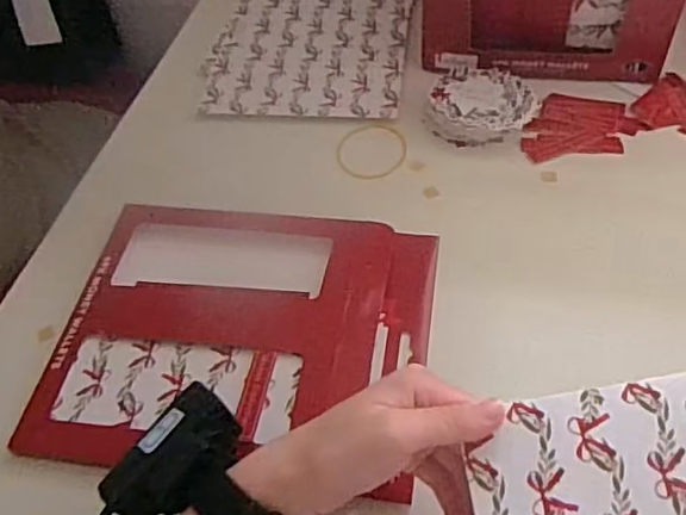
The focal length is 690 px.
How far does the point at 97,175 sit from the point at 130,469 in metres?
0.305

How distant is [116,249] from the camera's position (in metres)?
0.493

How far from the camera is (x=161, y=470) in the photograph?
0.328 metres

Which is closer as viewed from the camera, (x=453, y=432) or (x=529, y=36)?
(x=453, y=432)

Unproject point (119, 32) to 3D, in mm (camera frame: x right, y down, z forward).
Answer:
(-312, -313, 966)

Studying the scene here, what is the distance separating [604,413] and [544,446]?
0.031 metres

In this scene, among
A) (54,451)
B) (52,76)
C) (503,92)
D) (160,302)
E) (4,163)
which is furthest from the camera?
(52,76)

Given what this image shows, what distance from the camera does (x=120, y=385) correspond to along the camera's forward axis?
1.386 ft

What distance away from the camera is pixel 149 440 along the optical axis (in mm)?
333

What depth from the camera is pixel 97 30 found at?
0.934 metres

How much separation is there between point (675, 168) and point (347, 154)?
0.252 meters

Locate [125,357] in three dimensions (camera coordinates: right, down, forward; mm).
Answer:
(-137, 62, 435)

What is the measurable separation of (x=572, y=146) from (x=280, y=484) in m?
0.365

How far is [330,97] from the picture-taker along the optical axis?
59.5 cm

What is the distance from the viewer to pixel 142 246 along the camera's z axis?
19.42 inches

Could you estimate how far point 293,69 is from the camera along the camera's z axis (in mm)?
628

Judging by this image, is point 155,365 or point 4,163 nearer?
point 155,365

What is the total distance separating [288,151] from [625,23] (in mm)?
292

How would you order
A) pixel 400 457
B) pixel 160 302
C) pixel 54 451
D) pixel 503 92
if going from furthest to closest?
pixel 503 92 → pixel 160 302 → pixel 54 451 → pixel 400 457

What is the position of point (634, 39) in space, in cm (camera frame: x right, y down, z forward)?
(23.8, -17.8, 56.6)

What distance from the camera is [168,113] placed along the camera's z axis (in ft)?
1.952

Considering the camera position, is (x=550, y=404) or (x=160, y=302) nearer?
(x=550, y=404)

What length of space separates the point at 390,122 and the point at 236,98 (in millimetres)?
138
